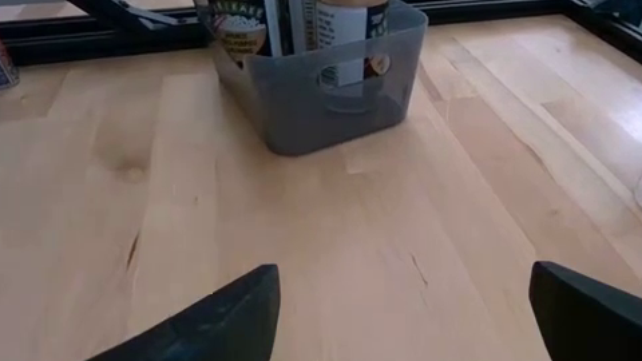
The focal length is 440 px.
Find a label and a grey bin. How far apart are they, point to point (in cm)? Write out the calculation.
Label: pixel (245, 19), depth ≈ 33.4 cm
Grey bin: pixel (306, 118), depth ≈ 31.7 cm
Gap across the image ≈ 9.4 cm
Depth gap = 33.4 - 31.7 = 1.7 cm
Straight-line distance = sqrt(gap across the image^2 + depth gap^2) = sqrt(9.4^2 + 1.7^2) = 9.6 cm
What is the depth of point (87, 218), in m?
0.285
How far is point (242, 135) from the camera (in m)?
0.353
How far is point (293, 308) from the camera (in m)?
0.237
